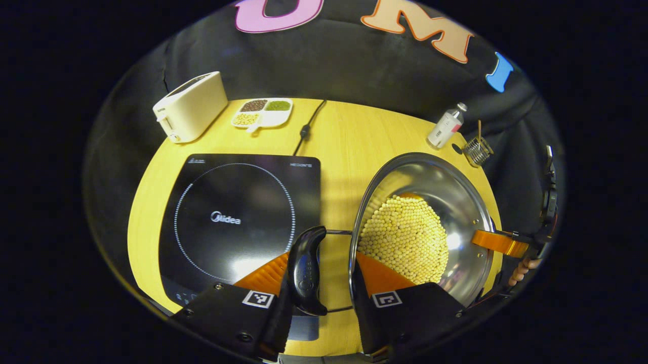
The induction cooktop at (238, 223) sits seven inches from the camera.
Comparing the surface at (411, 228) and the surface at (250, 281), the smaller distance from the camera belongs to the surface at (250, 281).
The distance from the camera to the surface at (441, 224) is eight inches.
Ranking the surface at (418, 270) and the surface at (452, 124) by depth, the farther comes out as the surface at (452, 124).
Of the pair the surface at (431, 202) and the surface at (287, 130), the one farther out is the surface at (287, 130).
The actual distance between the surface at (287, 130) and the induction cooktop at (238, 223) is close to ten inches.
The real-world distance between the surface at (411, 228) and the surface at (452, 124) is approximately thirteen inches.
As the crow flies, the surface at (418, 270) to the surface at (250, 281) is eight inches.
